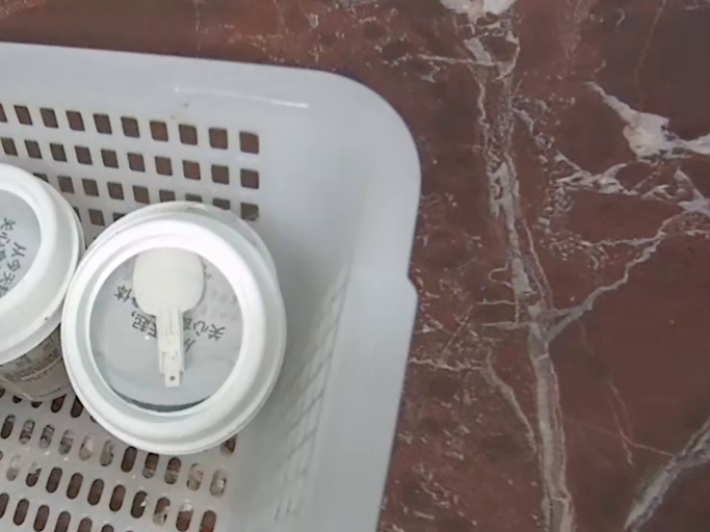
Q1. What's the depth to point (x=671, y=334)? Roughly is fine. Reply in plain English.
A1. Estimated at 12 inches.

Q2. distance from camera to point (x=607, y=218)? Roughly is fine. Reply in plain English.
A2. Approximately 13 inches.

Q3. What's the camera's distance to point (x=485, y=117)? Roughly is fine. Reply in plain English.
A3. It's 14 inches away.

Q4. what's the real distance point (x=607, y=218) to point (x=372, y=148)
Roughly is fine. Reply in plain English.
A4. Around 6 inches, point to point.

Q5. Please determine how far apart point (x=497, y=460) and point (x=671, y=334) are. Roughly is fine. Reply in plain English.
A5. My estimate is 3 inches.

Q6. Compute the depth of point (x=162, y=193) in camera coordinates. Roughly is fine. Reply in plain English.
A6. About 10 inches.

